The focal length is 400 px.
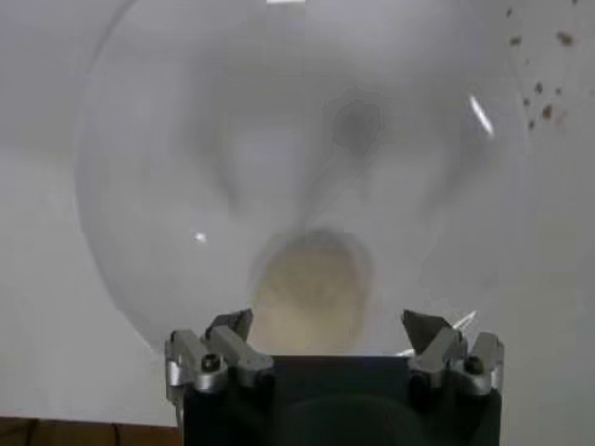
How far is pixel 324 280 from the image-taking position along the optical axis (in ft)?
1.002

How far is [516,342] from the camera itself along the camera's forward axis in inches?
13.29

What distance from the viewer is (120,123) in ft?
0.883

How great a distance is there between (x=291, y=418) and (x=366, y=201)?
0.197 m

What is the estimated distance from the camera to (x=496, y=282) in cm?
32.2

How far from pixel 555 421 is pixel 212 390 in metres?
0.361

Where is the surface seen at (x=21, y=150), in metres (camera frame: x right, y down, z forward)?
(-0.185, -0.048, 0.273)

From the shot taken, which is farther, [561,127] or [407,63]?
[561,127]

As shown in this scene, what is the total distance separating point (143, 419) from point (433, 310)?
0.238 metres

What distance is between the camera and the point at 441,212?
306 millimetres

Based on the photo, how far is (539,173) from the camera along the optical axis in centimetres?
31.9

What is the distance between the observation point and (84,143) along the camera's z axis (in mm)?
267

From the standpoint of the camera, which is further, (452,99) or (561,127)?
(561,127)

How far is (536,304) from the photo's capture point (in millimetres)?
334

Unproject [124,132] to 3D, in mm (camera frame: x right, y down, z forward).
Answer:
(-115, -60, 271)

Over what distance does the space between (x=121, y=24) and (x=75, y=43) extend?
43 mm

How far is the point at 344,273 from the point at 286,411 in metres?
0.180

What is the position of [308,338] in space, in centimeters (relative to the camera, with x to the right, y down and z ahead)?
(0.8, 8.8, 30.6)

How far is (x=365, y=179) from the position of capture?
299 millimetres

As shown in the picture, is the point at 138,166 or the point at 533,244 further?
the point at 533,244
